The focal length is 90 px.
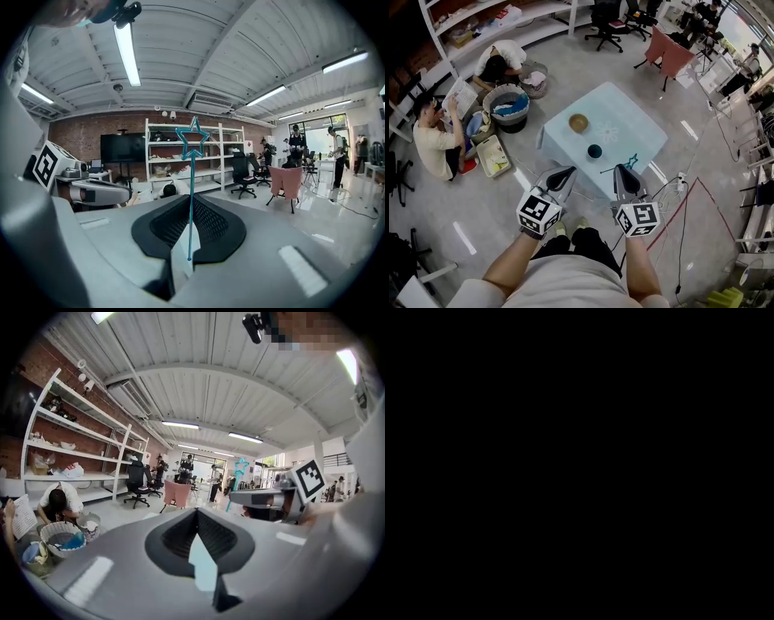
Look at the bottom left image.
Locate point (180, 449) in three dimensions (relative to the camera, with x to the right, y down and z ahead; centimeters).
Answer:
(-72.7, -86.8, 493.7)

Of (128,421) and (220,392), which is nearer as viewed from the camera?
(220,392)

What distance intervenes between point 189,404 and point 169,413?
834 mm

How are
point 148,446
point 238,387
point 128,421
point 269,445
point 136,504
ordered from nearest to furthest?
point 238,387, point 136,504, point 128,421, point 269,445, point 148,446

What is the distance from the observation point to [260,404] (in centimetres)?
150.2

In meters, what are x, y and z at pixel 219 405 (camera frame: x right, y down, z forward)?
(0.619, -1.461, 1.948)

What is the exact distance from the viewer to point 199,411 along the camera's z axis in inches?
92.94

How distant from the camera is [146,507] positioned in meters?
1.992

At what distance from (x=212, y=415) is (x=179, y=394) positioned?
1.089 m

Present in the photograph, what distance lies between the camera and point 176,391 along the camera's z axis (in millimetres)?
1714

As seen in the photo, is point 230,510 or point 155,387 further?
point 230,510

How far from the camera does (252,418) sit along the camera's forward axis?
2.057 meters

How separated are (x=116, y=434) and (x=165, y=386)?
74.15 inches

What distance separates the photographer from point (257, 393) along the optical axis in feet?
4.164

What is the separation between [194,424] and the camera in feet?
8.335

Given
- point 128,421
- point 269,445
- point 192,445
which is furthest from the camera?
point 192,445

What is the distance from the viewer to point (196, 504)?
308.7 cm

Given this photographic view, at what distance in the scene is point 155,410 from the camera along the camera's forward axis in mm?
2594

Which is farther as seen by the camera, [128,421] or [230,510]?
[230,510]

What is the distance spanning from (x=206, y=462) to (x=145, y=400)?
12.653 ft

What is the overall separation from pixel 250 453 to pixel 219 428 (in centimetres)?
283.9

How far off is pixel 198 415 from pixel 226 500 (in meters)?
3.897

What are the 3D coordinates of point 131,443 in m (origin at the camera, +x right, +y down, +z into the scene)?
(-2.224, -0.774, 2.819)
